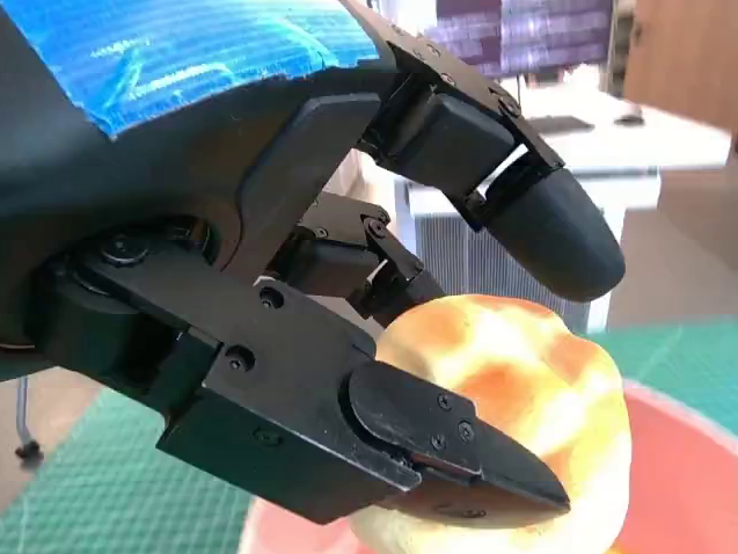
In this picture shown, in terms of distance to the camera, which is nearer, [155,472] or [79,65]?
[79,65]

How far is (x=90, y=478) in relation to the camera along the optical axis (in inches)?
12.14

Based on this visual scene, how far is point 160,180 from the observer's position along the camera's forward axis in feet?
0.193

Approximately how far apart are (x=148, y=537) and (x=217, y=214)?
0.903 feet

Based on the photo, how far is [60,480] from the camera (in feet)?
1.012

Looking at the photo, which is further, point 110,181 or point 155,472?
point 155,472

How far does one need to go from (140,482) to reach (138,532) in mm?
40

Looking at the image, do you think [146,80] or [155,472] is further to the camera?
[155,472]

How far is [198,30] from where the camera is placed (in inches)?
2.23

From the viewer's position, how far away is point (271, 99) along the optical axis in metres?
0.061

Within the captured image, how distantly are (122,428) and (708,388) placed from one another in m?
0.441

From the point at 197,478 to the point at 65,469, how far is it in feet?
0.332

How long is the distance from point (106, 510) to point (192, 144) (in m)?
0.315

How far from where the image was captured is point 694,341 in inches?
14.78

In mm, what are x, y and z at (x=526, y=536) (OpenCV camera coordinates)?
(39, 64, 111)

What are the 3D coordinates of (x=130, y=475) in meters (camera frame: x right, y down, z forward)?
(-0.164, 0.136, 0.307)

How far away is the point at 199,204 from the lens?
0.067 m

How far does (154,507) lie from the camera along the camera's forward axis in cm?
28.3

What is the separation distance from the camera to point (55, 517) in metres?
0.283

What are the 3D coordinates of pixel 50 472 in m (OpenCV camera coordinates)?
(-0.226, 0.139, 0.317)

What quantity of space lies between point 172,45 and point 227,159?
0.050 ft
